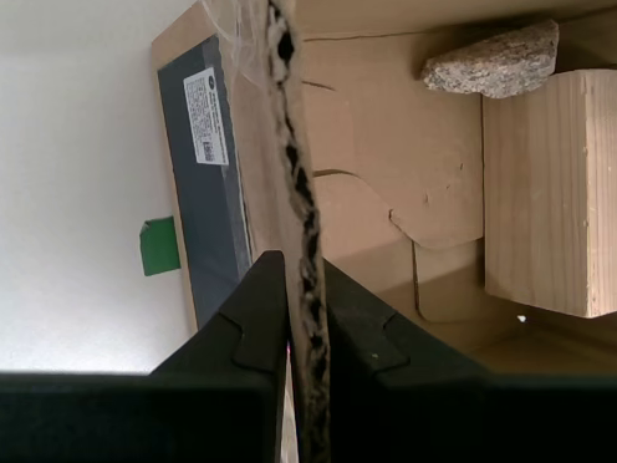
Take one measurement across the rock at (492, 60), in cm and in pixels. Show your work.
Physical size ≈ 3.1 cm
Edge pixels: (486, 39), (503, 97)
Size in pixels = √((503 − 486)² + (97 − 39)²) = 60 px
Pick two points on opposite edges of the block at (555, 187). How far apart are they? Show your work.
Physical size ≈ 12.2 cm
Edge pixels: (555, 76), (557, 312)
Size in pixels = √((557 − 555)² + (312 − 76)²) = 236 px
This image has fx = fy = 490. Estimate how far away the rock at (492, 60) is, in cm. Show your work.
Distance from the camera = focal length × physical size ÷ size in pixels = 490 × 3.1 ÷ 60 = 25.3 cm
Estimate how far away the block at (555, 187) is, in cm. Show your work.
Distance from the camera = focal length × physical size ÷ size in pixels = 490 × 12.2 ÷ 236 = 25.3 cm
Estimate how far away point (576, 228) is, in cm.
24.1
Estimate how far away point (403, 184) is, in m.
0.270
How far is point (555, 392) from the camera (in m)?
0.033
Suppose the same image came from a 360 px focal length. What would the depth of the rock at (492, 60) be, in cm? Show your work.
Distance from the camera = focal length × physical size ÷ size in pixels = 360 × 3.1 ÷ 60 = 18.6 cm
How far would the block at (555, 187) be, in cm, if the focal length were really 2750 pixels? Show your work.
Distance from the camera = focal length × physical size ÷ size in pixels = 2750 × 12.2 ÷ 236 = 142.2 cm
